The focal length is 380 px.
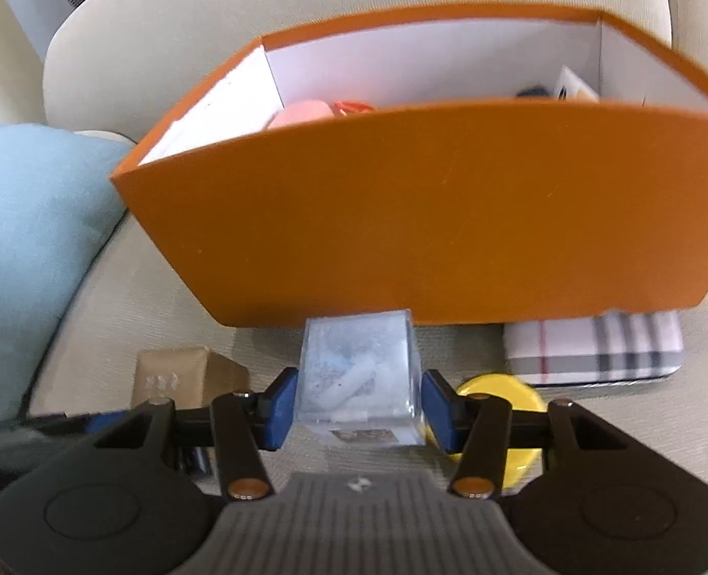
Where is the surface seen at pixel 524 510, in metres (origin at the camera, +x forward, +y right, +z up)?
(0.048, 0.026, -0.035)

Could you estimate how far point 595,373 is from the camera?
0.533ft

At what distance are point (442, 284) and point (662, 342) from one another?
131 millimetres

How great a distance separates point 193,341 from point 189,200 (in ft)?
0.530

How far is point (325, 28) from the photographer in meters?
0.253

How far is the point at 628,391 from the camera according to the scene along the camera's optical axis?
6.51 inches

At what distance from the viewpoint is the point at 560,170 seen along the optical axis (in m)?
0.109

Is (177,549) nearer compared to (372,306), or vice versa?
(177,549)

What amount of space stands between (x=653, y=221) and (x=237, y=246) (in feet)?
0.574

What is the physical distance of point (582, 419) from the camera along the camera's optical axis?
0.075 meters

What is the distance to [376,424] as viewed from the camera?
121 mm

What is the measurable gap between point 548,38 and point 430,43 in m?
0.097

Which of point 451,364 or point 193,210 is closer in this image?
point 193,210

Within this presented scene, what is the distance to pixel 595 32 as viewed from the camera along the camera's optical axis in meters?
0.210

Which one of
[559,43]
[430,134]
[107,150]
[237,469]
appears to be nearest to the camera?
[237,469]

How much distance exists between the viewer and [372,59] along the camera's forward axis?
0.887 feet

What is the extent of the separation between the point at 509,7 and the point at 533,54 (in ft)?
0.147

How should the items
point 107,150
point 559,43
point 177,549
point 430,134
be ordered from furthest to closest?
point 107,150, point 559,43, point 430,134, point 177,549

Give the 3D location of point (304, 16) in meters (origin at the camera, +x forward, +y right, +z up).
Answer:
(0.349, -0.060, 0.305)

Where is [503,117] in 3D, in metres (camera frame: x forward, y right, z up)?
(0.099, 0.044, 0.051)

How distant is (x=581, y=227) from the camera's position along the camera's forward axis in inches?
4.92

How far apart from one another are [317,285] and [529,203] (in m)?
0.099

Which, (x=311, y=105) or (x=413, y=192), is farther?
(x=311, y=105)
